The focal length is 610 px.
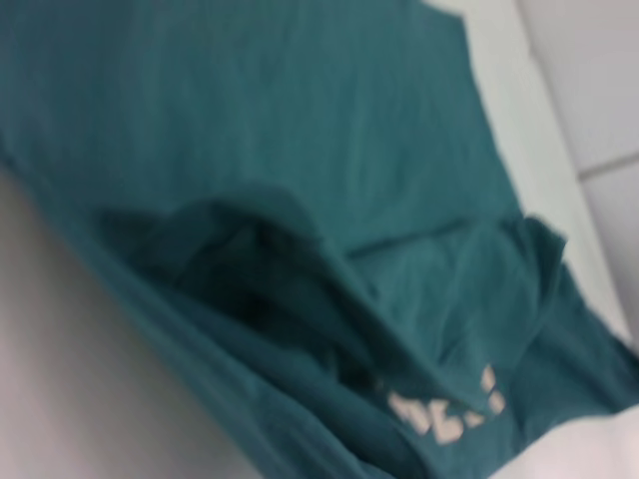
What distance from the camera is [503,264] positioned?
495 millimetres

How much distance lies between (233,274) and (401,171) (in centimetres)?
19.3

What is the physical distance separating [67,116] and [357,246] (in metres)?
0.182

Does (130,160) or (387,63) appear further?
(387,63)

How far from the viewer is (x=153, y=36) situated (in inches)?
10.86

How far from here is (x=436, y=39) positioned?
0.550 m

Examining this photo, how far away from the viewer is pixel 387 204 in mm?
397

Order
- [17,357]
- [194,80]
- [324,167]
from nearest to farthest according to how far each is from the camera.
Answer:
[17,357] → [194,80] → [324,167]

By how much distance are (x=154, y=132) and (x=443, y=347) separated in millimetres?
242

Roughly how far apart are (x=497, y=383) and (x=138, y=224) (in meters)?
0.318

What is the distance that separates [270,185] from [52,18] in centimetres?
11.7

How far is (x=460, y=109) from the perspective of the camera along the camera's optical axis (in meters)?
0.546

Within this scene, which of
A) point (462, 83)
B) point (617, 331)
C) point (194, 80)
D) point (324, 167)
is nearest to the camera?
point (194, 80)

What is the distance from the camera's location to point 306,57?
14.64 inches

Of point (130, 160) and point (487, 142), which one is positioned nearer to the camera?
point (130, 160)

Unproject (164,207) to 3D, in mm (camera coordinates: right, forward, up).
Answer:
(-61, 252, 15)

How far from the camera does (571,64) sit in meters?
0.841

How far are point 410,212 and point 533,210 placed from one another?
0.268 metres

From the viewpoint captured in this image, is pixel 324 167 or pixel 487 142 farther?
pixel 487 142

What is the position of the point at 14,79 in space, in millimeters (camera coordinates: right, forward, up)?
(-105, 217, 58)

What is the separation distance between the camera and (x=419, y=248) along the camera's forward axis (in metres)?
0.408

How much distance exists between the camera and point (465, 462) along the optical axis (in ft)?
1.272

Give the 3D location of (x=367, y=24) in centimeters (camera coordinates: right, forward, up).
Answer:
(4.0, 45.3, 16.3)
